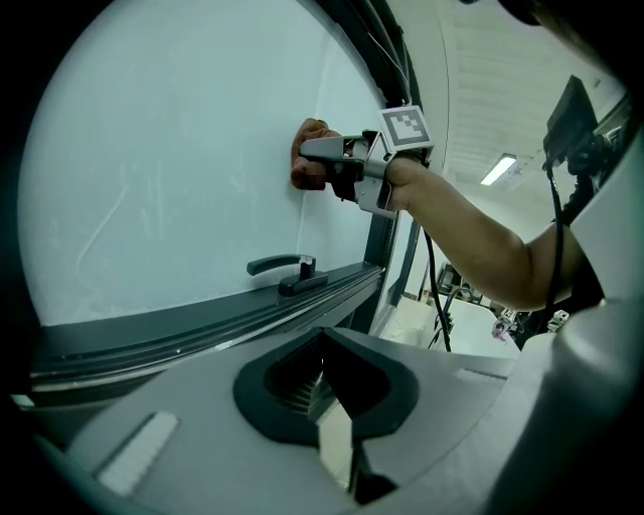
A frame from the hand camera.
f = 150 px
Depth estimate for pixel column 270, row 251, please. (in cm) Tell me briefly. Answer: Depth: 24.8 centimetres.
In terms of distance to the camera, which is greater: pixel column 411, row 281 or pixel column 349, row 278? Tell me briefly. Answer: It would be pixel column 411, row 281.
Pixel column 411, row 281 is how far from pixel column 247, row 280 (cm)? Tell me briefly. Answer: Around 328.3 centimetres.
Give the depth of pixel column 266, row 277 relative to the camera. (in cm) Tell me briefly. Answer: It's roughly 25.2 centimetres from the lens.
I want to know how far pixel column 263, row 228 is from the camera. (in cm) Tell me briefly. Answer: Roughly 22.8 centimetres from the viewpoint.
What's the z-distance of pixel column 300, row 119 from the camera (cm)? Tell me briefly. Answer: It's about 22.1 centimetres away.
Tell me the distance from the viewpoint to pixel column 247, row 280. (in cm) Tell me briefly. Answer: 22.4 centimetres or so.
